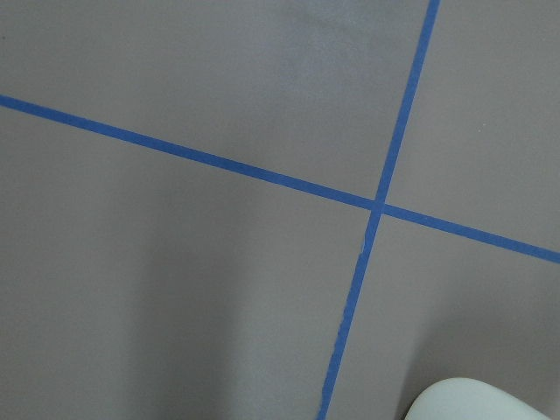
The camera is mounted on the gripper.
* **pixel (404,371) depth (from camera):** 38 centimeters
* **estimated depth of pixel (424,355):** 38 centimeters
* **camera depth of pixel (403,262):** 38 centimeters
* **pixel (10,12) depth value:** 38 centimeters
* **estimated depth of pixel (228,147):** 38 centimeters
* **distance from camera to pixel (137,289):** 37 centimeters
